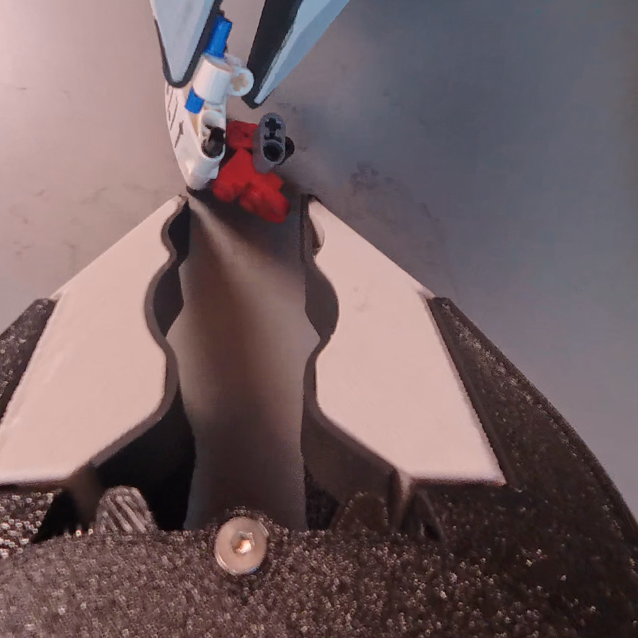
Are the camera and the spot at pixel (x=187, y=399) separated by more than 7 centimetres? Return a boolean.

true

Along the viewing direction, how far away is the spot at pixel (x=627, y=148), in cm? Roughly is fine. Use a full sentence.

The spot at pixel (x=627, y=148) has a depth from the camera of 19 centimetres.

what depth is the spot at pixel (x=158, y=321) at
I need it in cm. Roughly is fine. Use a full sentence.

The spot at pixel (x=158, y=321) appears at a camera distance of 9 centimetres.

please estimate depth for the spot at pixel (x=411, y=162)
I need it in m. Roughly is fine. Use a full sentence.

The spot at pixel (x=411, y=162) has a depth from the camera of 0.17 metres.

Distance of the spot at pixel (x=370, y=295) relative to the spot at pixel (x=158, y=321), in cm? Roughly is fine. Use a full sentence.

In the real scene, the spot at pixel (x=158, y=321) and the spot at pixel (x=370, y=295) are separated by 4 centimetres, point to point.

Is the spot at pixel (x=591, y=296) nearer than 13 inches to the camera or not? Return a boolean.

true

